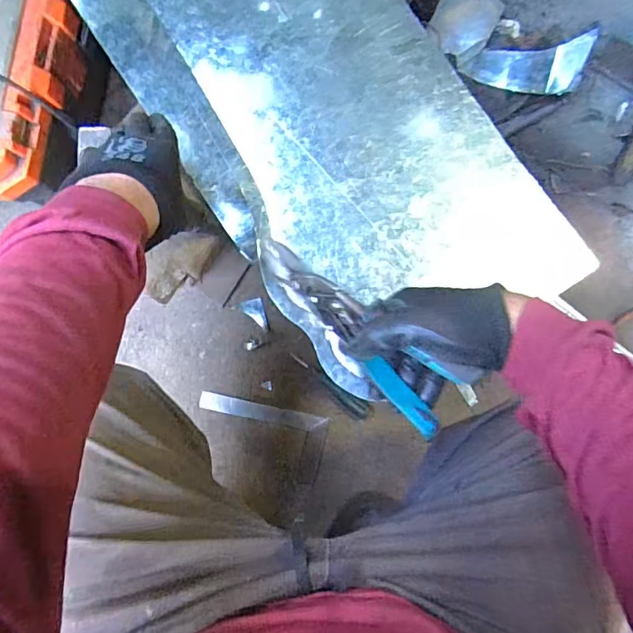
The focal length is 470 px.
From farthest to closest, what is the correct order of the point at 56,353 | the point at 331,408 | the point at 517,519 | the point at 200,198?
the point at 331,408
the point at 200,198
the point at 517,519
the point at 56,353

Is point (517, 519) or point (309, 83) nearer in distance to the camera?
point (517, 519)

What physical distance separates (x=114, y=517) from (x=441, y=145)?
0.477 meters

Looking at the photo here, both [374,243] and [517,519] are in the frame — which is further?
[374,243]

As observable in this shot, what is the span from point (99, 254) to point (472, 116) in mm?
410

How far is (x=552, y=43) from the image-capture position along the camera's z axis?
0.800m

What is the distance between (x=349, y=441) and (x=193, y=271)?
41.1 cm

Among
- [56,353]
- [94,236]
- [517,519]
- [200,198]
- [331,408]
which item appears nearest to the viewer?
[56,353]

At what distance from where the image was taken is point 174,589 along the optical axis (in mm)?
380

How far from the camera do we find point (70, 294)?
286mm

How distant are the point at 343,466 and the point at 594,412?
1.738ft

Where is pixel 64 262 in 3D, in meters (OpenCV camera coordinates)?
(-0.156, -0.033, 0.294)

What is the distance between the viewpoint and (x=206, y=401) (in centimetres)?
77.3

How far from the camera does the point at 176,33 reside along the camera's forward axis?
1.669 ft

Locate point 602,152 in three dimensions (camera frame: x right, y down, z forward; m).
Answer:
(0.492, -0.282, 0.816)

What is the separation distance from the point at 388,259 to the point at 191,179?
0.723 ft

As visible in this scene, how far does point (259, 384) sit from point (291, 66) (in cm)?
47.1

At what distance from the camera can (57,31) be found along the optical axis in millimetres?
615

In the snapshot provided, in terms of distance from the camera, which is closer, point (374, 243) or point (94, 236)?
point (94, 236)

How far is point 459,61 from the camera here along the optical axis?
0.809m

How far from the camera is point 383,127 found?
506 millimetres

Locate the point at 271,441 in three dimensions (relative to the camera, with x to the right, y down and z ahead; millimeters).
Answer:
(-75, 205, 779)

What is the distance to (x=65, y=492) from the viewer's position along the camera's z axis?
27.0 cm
